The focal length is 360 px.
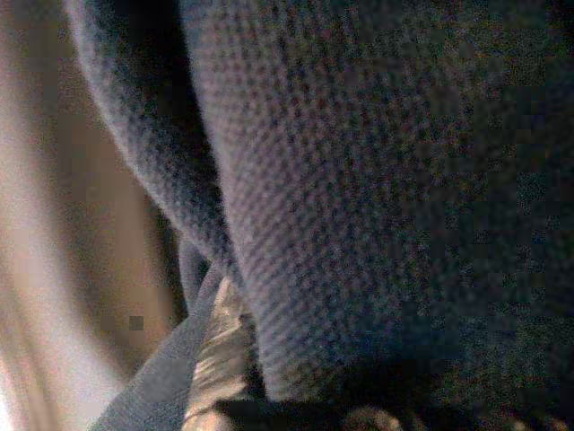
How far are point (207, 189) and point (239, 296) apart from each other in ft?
0.070

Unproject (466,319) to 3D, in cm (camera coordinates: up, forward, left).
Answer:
(-1.6, 5.5, -2.7)

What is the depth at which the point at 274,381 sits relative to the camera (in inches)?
2.26

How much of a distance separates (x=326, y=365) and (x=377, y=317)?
11 mm

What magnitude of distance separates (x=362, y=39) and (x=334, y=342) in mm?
44

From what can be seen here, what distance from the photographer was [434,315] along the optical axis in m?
0.054

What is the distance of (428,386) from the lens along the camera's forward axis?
5.7 cm

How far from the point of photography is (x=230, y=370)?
0.061m

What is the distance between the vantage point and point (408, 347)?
55mm

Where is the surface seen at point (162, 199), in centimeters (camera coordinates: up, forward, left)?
(0.2, 5.9, 2.0)

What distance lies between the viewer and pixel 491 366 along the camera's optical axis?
0.056m

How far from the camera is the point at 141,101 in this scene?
0.056 m

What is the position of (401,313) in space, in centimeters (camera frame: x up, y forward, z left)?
(-1.5, 5.4, -1.7)

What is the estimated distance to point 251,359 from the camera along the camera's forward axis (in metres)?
0.062

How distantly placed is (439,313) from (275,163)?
1.29 inches

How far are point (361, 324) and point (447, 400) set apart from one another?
1.9 centimetres

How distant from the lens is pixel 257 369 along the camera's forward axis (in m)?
0.060
